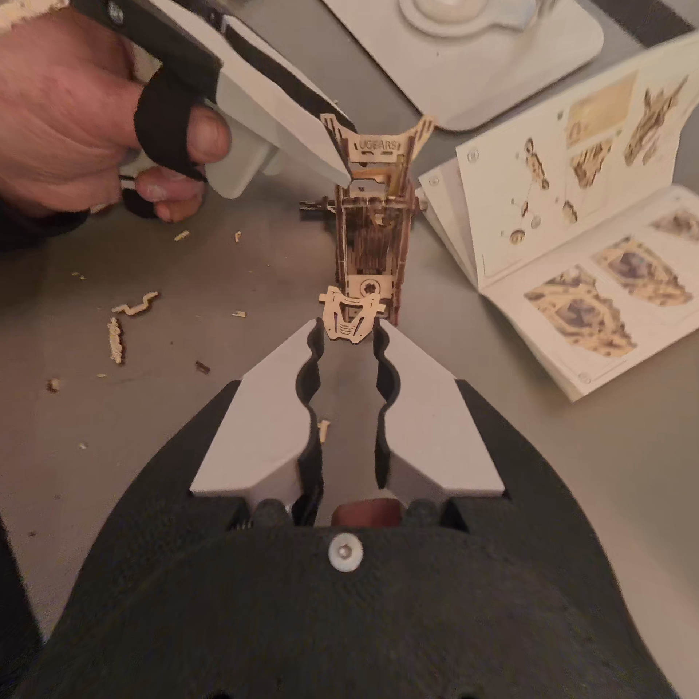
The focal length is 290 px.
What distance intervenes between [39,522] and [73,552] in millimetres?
29

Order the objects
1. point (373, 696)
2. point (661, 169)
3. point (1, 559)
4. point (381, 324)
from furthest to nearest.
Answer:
point (661, 169) → point (1, 559) → point (381, 324) → point (373, 696)

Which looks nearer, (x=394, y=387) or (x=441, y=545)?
(x=441, y=545)

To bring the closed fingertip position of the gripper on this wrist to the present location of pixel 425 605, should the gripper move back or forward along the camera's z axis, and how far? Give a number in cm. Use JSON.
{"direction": "back", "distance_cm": 10.9}

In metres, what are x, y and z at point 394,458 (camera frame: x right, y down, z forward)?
(0.011, 0.026, 0.070)

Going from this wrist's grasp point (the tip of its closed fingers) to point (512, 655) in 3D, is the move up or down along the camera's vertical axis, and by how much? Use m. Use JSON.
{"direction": "down", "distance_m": 0.056}

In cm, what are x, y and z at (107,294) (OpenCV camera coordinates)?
(-17.3, -3.9, 21.0)

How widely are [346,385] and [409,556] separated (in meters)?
0.144

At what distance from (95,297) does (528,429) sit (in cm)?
30.7

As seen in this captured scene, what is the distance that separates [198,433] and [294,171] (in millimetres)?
219

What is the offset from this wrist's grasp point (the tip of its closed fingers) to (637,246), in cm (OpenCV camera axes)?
(18.9, -5.3, 4.1)

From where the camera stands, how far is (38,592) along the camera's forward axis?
171 millimetres

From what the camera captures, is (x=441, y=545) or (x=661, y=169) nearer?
(x=441, y=545)

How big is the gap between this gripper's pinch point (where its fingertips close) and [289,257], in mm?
90

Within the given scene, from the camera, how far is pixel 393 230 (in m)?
0.165

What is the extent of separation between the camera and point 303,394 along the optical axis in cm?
9.5

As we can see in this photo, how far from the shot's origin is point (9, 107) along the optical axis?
0.130 meters

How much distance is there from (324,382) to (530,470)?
13.9 centimetres

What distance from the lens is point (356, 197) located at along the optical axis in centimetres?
15.5

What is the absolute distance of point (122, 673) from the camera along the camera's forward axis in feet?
0.123

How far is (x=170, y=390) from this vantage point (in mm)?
195

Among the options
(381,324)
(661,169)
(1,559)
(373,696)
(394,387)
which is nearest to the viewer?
(373,696)

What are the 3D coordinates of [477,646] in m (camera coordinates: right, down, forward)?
(0.018, 0.041, 0.040)

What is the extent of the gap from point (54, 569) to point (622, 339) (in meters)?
0.361

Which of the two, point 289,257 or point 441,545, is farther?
point 289,257

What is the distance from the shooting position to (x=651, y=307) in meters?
0.177

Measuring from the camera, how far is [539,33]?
0.787 feet
